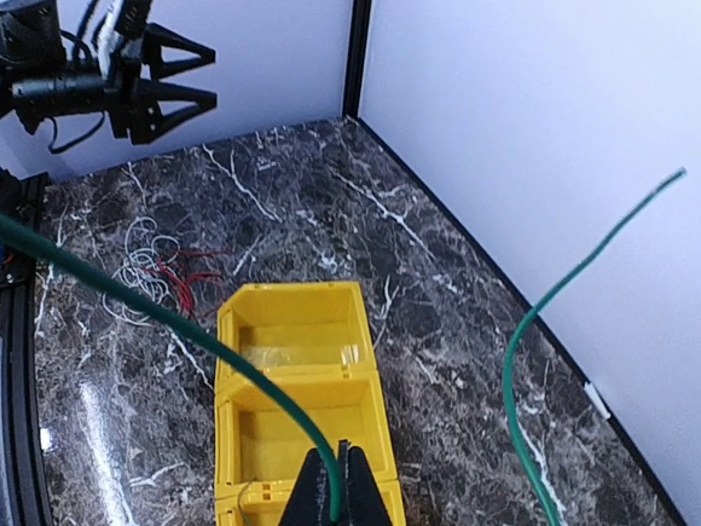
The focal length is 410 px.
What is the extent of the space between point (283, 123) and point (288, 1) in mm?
293

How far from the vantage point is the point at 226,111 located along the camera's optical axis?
0.83 meters

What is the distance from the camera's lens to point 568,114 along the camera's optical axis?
1.547 feet

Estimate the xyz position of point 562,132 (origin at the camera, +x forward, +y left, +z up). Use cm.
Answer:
(49.0, -28.7, 17.3)

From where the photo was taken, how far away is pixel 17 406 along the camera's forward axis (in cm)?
39.6

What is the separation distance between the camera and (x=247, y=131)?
88.9 cm

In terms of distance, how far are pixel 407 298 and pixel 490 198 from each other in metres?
0.22

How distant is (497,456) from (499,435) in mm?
28

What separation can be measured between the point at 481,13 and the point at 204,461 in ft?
2.35

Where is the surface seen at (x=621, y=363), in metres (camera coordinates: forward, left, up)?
(0.488, -0.382, -0.142)

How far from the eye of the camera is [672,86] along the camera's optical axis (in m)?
0.33

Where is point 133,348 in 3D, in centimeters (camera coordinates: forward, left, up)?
(48.6, 28.4, -11.4)

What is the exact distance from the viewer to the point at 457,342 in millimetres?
555

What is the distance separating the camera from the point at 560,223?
0.54 meters

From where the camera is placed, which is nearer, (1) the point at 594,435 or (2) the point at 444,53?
(1) the point at 594,435

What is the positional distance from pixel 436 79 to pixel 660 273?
0.49m

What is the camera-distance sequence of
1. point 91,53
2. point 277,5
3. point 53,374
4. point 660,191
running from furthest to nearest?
point 277,5 → point 53,374 → point 660,191 → point 91,53

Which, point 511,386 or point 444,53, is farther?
point 444,53

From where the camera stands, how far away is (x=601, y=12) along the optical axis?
370 millimetres

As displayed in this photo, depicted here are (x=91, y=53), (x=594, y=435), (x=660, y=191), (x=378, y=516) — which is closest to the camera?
(x=378, y=516)

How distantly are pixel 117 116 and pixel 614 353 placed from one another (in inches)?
26.15

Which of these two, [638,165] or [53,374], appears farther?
[53,374]

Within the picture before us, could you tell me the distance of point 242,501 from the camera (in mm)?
330
